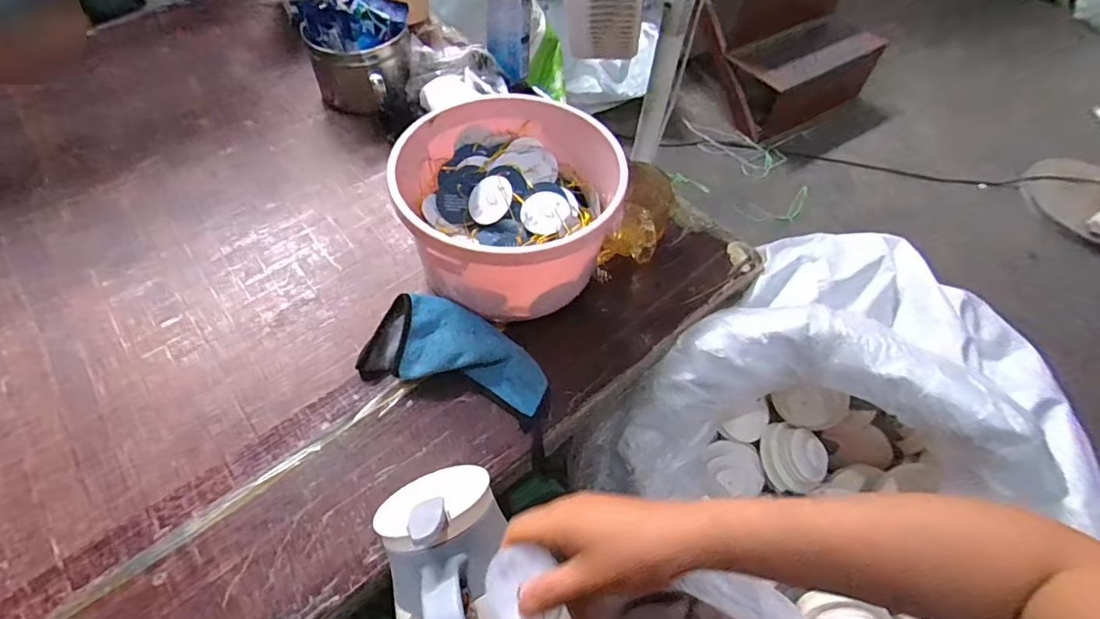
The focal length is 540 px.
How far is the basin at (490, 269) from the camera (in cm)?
58.0
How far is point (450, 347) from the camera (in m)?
0.509
